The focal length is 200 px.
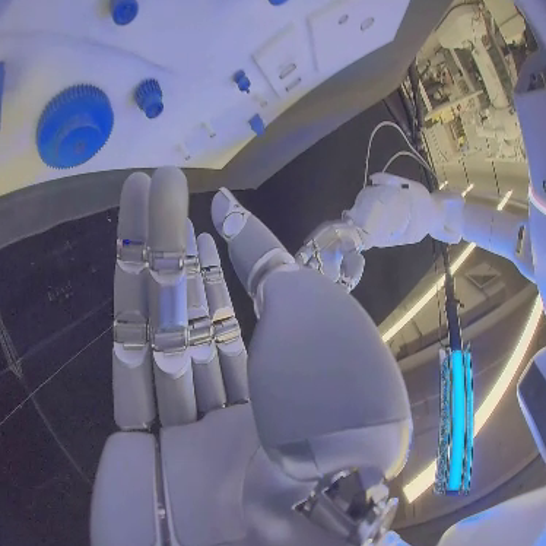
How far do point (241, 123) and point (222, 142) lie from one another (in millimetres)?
40

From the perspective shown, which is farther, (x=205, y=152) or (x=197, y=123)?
(x=205, y=152)

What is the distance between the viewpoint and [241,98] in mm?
213

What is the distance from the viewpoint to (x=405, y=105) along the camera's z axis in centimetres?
60.0

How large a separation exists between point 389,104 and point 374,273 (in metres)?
0.847

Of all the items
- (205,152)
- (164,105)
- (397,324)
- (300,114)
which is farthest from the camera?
(397,324)

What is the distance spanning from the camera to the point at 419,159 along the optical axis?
2.004 ft

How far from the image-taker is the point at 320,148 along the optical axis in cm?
74.4

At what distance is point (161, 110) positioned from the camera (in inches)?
4.75

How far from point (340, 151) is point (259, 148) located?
46.2 centimetres

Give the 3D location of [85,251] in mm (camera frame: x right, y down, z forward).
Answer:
(-681, -73, 517)

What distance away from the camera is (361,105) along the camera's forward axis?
509 millimetres

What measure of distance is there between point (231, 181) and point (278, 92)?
0.313 m

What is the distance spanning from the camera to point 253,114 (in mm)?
267

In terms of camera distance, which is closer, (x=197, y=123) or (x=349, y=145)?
(x=197, y=123)

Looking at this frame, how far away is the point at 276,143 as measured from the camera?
460 millimetres

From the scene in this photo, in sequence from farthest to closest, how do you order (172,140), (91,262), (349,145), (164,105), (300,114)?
(349,145), (91,262), (300,114), (172,140), (164,105)

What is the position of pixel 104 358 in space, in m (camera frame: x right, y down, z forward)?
(-0.585, 0.233, 0.503)

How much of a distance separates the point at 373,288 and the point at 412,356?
234.4 cm

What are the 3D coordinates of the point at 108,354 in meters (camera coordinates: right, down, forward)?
(-0.578, 0.224, 0.521)

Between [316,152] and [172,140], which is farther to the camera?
[316,152]

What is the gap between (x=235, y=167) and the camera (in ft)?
1.438

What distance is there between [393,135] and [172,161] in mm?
805
